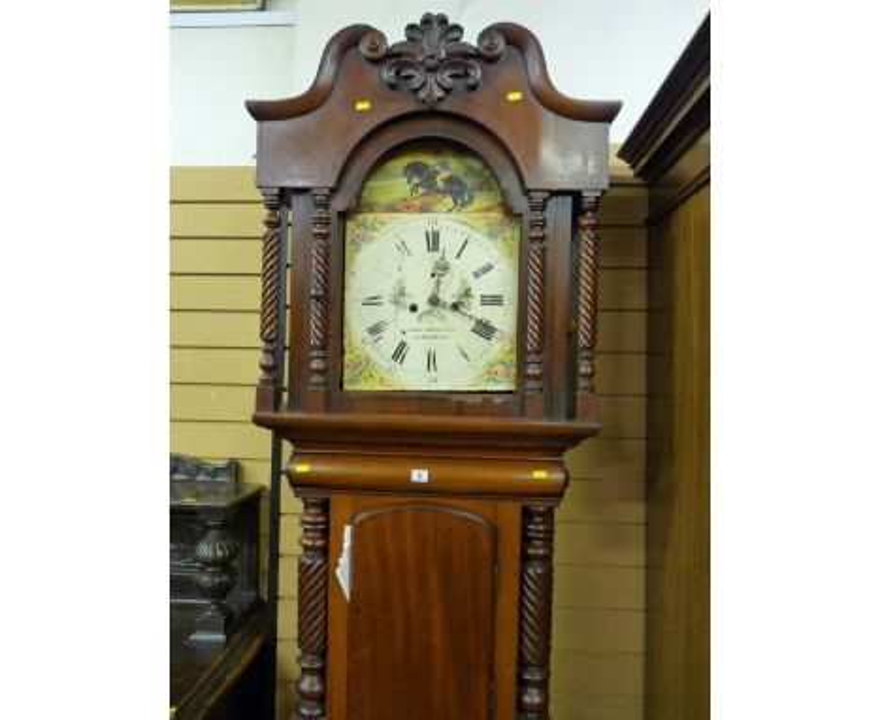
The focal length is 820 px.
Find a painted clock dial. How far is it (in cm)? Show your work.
Position in the image: (430, 278)
Opposite edges: (428, 391), (434, 146)
Size in the image = sqrt((434 - 428)^2 + (391 - 146)^2) = 245 px
Real size: about 49.5 cm
Distance = focal length * real size / size in the image = 820 * 49.5 / 245 = 165.7 cm
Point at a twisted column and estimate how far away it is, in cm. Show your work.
Position in the image: (536, 306)
Opposite edges: (534, 415), (538, 193)
Size in the image = sqrt((538 - 534)^2 + (415 - 193)^2) = 222 px
Real size: about 43.1 cm
Distance = focal length * real size / size in the image = 820 * 43.1 / 222 = 159.2 cm
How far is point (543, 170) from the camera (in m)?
1.579
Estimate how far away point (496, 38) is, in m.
1.577
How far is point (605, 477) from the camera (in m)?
2.047
